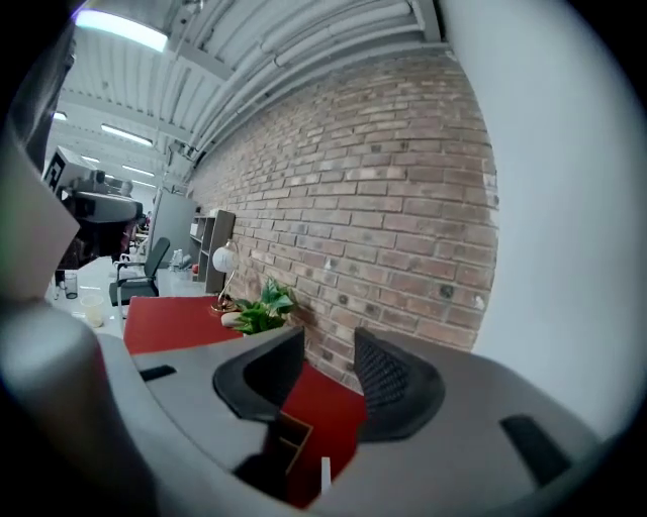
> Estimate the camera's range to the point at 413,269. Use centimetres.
42 centimetres
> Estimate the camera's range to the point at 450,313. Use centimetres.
35 centimetres
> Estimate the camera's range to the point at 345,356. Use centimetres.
50 centimetres
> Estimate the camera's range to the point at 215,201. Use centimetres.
137 centimetres
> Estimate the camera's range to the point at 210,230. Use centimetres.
108 centimetres
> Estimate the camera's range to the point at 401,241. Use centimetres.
45 centimetres
